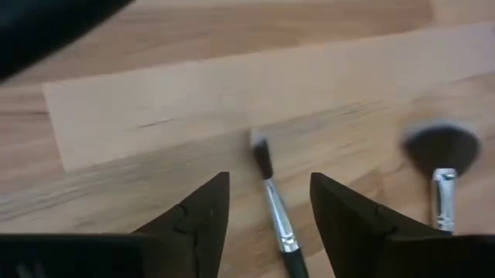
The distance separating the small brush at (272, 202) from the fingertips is 40 millimeters.
